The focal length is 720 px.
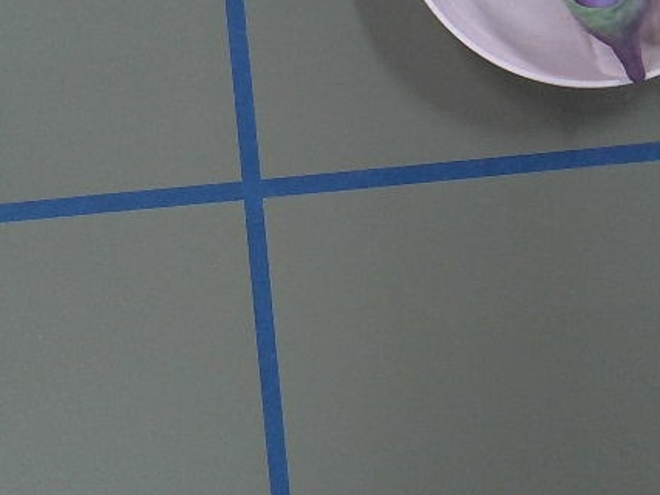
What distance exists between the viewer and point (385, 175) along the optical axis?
1.268 feet

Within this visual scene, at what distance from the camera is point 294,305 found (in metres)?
0.387

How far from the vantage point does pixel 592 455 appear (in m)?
0.390

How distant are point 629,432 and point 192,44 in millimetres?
316

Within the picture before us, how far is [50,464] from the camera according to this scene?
38.6 cm

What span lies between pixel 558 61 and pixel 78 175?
0.262m

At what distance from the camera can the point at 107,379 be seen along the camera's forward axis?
386 mm

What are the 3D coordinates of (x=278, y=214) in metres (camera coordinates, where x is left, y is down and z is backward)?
(0.027, -0.018, -0.386)

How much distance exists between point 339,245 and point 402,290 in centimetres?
4.2

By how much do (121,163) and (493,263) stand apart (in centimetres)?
20.8

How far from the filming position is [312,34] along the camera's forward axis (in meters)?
0.385

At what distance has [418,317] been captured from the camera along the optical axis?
388 millimetres

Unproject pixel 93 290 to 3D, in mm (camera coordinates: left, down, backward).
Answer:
(127, 23, -385)

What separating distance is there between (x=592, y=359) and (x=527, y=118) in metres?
0.135

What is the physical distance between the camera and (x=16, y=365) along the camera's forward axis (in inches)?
15.16

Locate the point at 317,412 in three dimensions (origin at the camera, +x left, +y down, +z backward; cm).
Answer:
(0.7, 8.8, -38.8)

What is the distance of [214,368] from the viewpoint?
0.387 meters

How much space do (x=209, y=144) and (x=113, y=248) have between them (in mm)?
76
